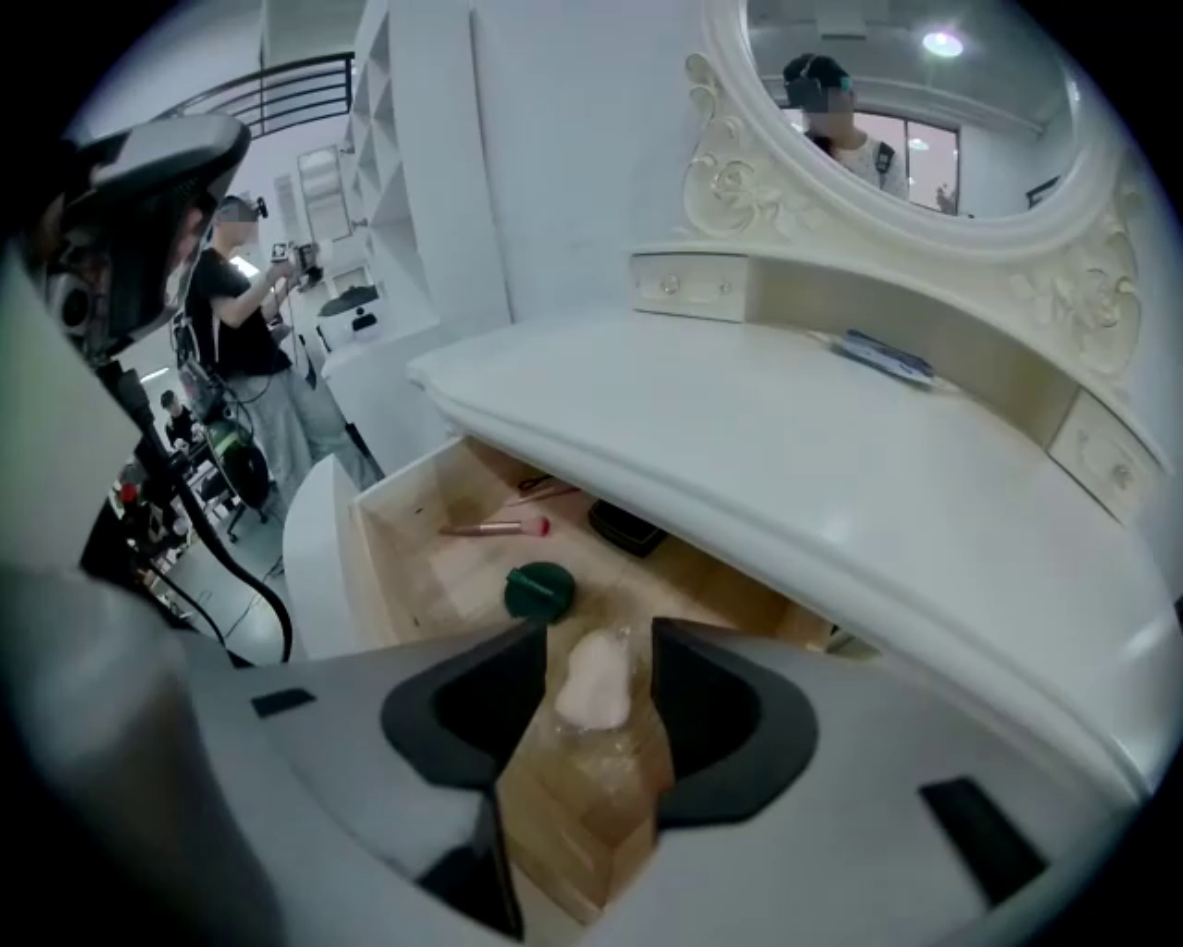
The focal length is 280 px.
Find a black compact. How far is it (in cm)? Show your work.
Pixel: (629, 529)
Edges: (588, 512), (657, 547)
Span in pixels = sqrt((657 - 588)^2 + (547 - 512)^2) = 77 px
Real span: about 6.7 cm
Distance from the camera = focal length * real span / span in pixels = 280 * 6.7 / 77 = 24.4 cm
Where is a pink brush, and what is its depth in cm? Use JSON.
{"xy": [490, 529], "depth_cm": 25.2}
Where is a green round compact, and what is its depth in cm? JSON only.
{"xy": [538, 589], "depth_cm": 19.4}
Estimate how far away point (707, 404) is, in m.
0.141
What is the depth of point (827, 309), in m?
0.260
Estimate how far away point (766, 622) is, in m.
0.170
